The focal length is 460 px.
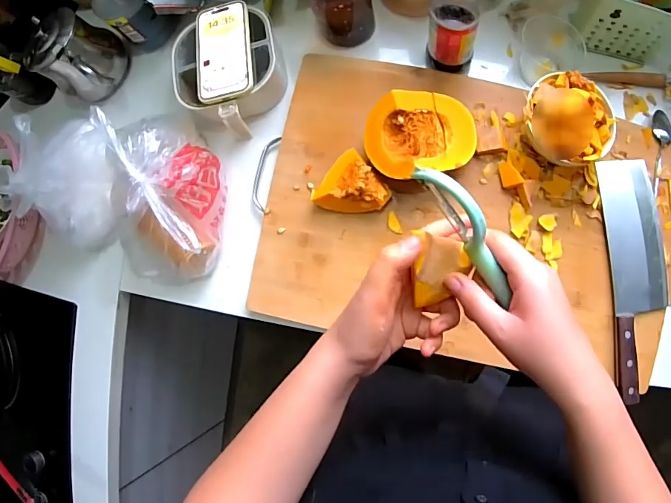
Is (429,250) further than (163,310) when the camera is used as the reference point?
No

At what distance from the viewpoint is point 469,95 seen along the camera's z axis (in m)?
0.563

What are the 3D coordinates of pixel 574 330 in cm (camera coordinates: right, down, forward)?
(16.4, 5.1, 27.9)

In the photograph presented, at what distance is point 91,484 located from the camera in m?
0.629

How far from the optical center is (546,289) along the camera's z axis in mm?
283

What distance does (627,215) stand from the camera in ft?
1.682

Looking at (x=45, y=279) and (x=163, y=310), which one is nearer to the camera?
(x=45, y=279)

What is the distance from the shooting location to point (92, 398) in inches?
25.24

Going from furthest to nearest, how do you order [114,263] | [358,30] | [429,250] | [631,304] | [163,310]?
[163,310] > [114,263] > [358,30] > [631,304] > [429,250]

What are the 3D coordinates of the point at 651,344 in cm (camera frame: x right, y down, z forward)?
(42.2, 11.5, 49.4)

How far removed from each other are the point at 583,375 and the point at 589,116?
0.316 m

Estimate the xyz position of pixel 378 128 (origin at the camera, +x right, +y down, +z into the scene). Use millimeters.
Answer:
(50, -145, 526)

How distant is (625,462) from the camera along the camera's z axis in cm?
25.3

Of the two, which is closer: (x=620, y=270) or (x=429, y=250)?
(x=429, y=250)

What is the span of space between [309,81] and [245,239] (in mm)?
232

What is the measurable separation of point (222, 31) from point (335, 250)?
331 mm

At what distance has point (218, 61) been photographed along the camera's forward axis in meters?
0.547

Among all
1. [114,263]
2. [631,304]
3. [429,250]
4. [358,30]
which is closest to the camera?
[429,250]

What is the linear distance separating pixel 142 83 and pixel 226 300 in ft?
1.263

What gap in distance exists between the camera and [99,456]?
632 mm

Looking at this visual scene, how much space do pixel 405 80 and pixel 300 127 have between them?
151 millimetres

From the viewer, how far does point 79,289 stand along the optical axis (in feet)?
2.157

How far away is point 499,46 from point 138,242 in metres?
0.560
